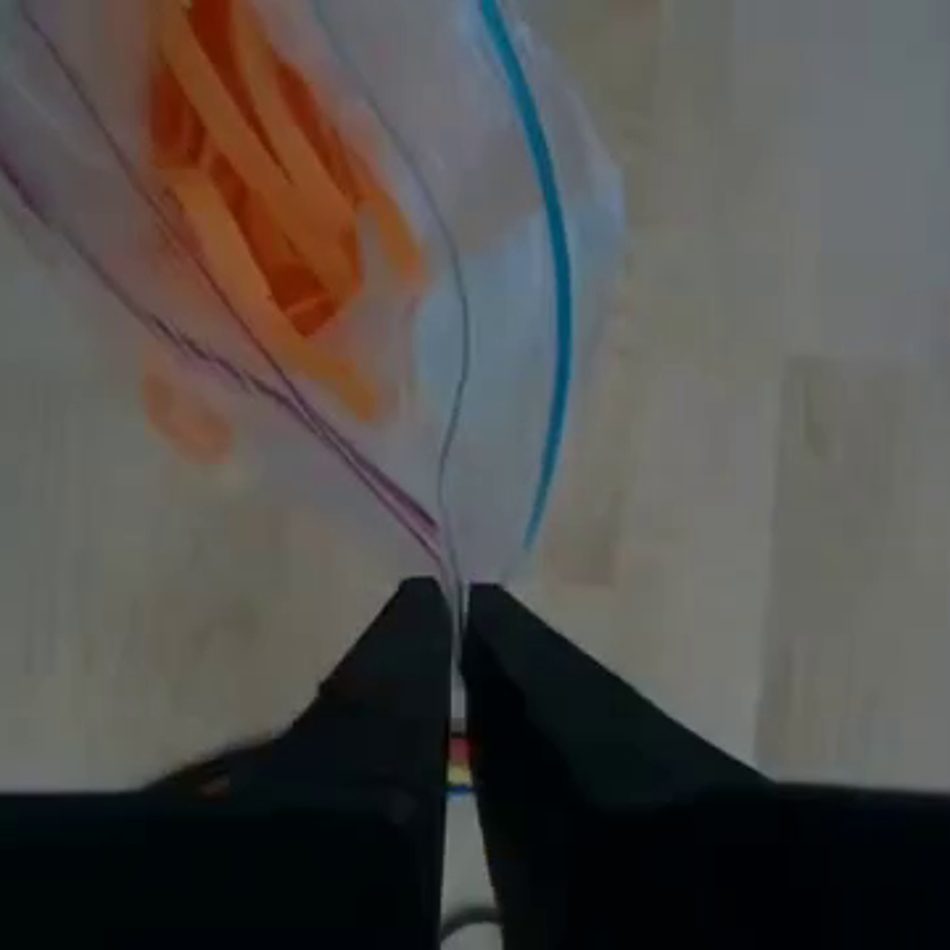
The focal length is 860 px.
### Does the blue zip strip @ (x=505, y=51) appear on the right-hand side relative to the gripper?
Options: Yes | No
Yes

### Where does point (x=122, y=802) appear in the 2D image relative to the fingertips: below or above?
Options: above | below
below

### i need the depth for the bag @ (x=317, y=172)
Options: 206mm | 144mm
206mm

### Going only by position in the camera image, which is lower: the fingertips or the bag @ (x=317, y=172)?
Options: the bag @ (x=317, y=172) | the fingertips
the fingertips

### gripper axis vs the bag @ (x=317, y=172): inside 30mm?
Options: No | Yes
No

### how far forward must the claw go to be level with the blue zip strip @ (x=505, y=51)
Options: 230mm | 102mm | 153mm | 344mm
153mm

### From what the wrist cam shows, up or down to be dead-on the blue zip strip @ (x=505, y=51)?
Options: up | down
up

